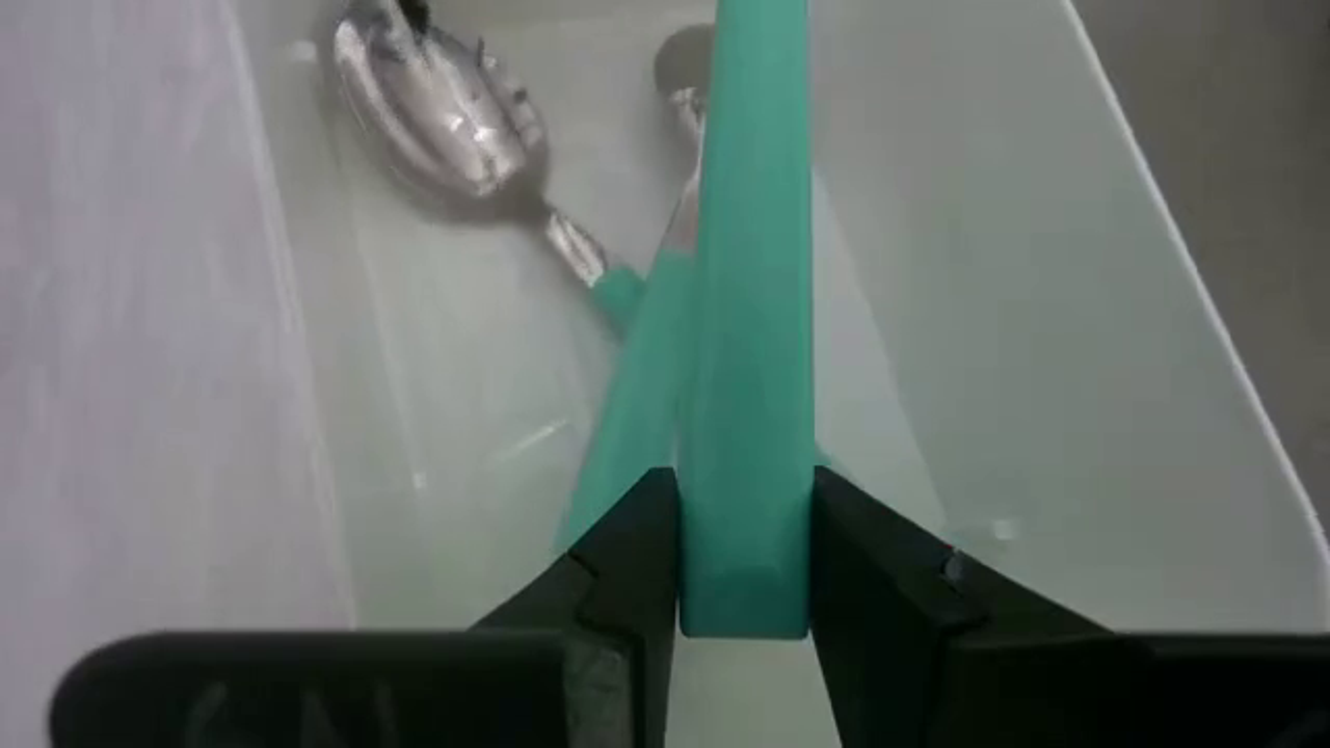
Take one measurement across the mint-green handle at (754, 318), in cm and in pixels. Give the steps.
Real span ≈ 1.6 cm
Edge pixels: (699, 318), (809, 318)
Apparent span = 809 - 699 = 110 px
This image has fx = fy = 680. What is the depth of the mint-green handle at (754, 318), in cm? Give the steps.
Depth = focal length * real span / apparent span = 680 * 1.6 / 110 = 9.9 cm
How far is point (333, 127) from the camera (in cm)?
17.4
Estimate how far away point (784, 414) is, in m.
0.10
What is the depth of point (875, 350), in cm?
18.2
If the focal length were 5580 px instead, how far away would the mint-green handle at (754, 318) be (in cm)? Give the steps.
Depth = focal length * real span / apparent span = 5580 * 1.6 / 110 = 81.2 cm
